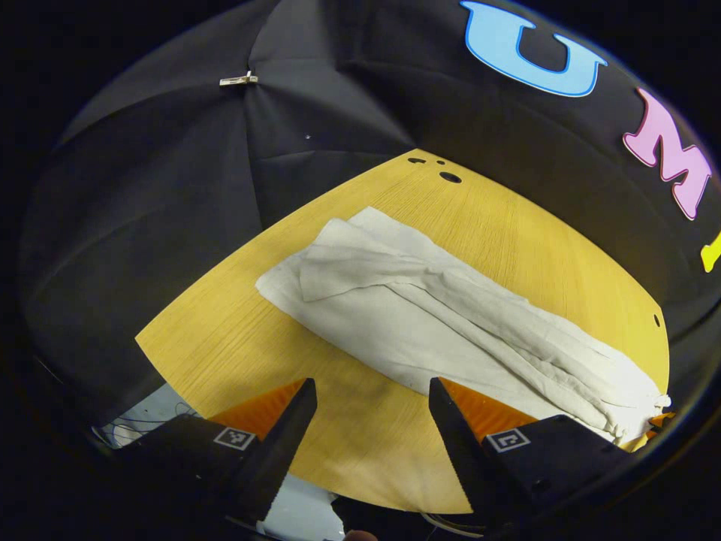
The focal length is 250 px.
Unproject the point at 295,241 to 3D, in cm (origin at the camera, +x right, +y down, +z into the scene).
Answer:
(-7.8, -3.9, 27.8)

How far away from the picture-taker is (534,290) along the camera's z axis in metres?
0.267

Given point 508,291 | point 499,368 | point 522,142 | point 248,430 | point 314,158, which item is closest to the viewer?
point 248,430

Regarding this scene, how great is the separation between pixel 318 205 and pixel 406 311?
213mm

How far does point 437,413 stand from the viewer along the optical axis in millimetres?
113

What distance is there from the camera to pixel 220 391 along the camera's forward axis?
15.5 cm

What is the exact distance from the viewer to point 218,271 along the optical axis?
23.7 cm

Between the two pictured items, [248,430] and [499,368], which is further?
[499,368]

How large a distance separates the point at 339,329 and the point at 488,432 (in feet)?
0.525

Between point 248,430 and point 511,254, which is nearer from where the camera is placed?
point 248,430

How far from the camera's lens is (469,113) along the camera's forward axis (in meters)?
0.389

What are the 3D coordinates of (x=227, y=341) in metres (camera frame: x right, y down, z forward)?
(-0.124, 0.073, 0.188)

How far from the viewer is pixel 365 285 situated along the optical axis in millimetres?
241

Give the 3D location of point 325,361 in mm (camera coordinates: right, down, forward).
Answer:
(-31, 87, 189)

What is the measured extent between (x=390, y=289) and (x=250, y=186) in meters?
0.462

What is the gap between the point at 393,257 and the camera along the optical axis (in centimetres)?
26.3

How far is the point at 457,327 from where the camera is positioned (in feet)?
0.711

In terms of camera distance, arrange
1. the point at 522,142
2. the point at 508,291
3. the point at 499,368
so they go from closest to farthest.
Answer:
the point at 499,368, the point at 508,291, the point at 522,142

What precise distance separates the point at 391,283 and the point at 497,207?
12.83 inches

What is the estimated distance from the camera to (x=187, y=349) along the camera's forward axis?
174mm

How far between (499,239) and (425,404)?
29.9cm

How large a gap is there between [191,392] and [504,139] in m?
0.703

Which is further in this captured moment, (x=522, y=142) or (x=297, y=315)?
(x=522, y=142)
